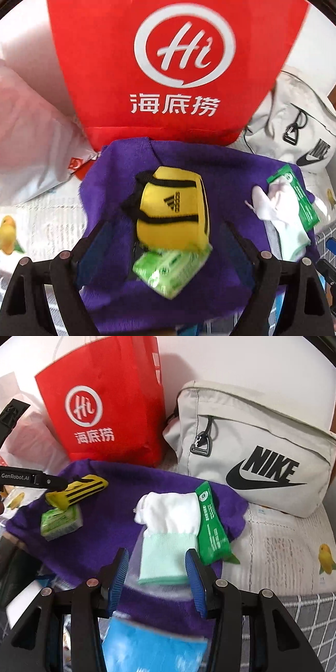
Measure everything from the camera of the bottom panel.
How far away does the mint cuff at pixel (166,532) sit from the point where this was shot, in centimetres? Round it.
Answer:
19 cm
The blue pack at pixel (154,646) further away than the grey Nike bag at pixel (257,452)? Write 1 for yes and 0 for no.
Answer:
0
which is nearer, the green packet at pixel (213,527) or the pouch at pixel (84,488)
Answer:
The green packet
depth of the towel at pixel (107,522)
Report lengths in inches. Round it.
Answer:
9 in
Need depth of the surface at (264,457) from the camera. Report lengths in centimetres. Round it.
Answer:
19 cm
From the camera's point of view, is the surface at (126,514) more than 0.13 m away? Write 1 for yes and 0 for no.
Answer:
1
